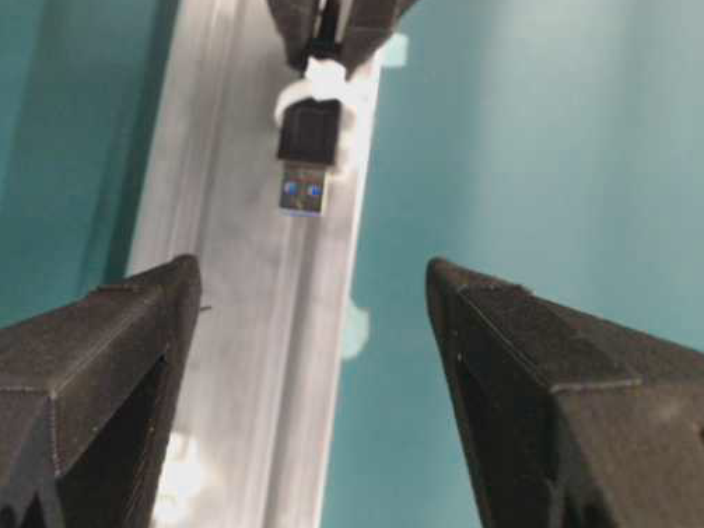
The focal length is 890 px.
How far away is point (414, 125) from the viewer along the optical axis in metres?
0.279

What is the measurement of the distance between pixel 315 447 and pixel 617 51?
164 millimetres

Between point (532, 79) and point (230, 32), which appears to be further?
point (532, 79)

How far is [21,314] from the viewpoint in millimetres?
249

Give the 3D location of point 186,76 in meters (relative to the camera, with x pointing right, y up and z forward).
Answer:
(-0.046, 0.053, 0.247)

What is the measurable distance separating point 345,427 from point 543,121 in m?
0.116

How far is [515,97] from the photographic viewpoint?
0.936 ft

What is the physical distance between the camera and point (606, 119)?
289 mm

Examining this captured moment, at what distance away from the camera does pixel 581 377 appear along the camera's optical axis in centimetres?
8.9

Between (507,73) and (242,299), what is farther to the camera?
(507,73)

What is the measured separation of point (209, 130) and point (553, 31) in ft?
0.400

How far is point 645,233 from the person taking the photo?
0.930 feet

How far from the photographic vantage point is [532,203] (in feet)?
0.917

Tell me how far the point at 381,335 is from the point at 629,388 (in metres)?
0.180

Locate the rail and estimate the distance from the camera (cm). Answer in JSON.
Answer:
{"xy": [238, 254], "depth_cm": 24.3}

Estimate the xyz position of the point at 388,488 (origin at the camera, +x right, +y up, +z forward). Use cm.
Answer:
(1.0, -6.4, 25.6)

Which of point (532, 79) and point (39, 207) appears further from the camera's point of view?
point (532, 79)

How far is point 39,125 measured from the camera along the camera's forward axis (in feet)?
0.850
